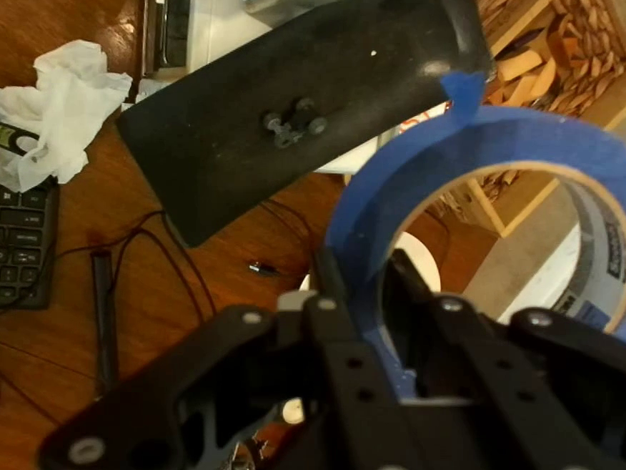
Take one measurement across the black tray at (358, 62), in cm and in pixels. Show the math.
Physical size ~ 9.7 cm
Opposite edges: (278, 26), (349, 149)
Apparent size = sqrt((349 - 278)**2 + (149 - 26)**2) = 142 px
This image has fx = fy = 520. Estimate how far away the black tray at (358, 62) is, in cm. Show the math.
Depth = focal length * physical size / apparent size = 520 * 9.7 / 142 = 35.5 cm
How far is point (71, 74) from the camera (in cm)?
47.3
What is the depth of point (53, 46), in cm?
49.8
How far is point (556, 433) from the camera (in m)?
0.077
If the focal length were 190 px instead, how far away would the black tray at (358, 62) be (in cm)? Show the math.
Depth = focal length * physical size / apparent size = 190 * 9.7 / 142 = 13.0 cm
